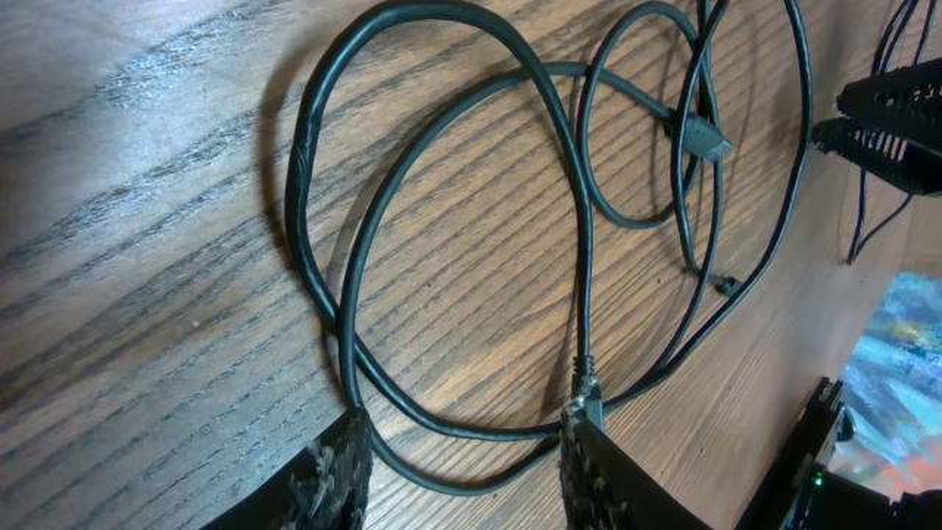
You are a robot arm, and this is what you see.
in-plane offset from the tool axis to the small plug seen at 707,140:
right 10.8 centimetres; up 2.8 centimetres
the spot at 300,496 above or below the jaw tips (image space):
below
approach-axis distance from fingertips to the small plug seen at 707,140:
15.0 centimetres
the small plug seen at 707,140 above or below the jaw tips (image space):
above
